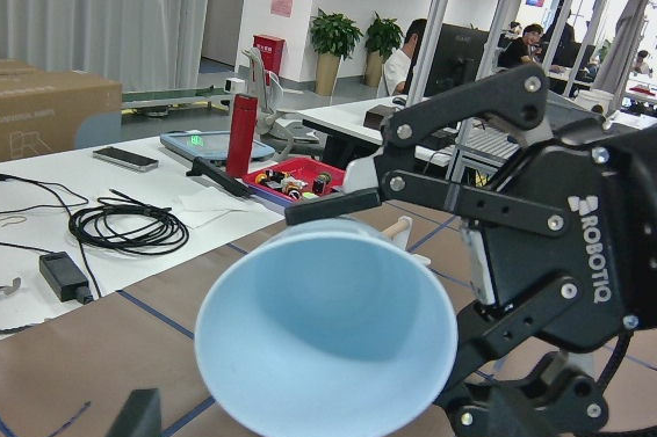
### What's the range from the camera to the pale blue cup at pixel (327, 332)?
I'd say 248 mm.

